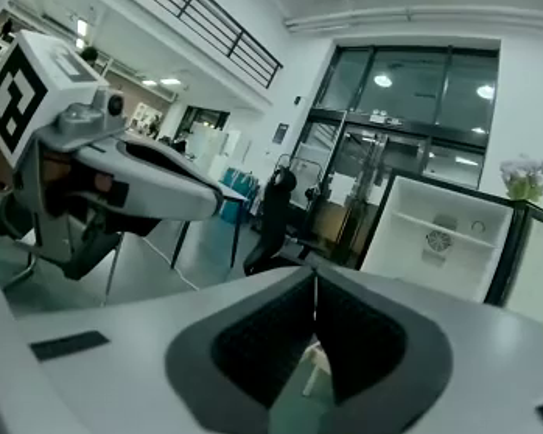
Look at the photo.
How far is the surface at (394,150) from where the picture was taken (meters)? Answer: 3.5 metres.
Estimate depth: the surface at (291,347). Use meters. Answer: 0.1 metres.
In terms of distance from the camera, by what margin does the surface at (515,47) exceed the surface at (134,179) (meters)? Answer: 1.7 metres.
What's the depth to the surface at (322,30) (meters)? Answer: 4.1 metres.
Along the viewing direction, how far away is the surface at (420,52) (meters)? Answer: 3.2 metres.
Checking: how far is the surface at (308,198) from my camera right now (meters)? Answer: 4.4 metres.
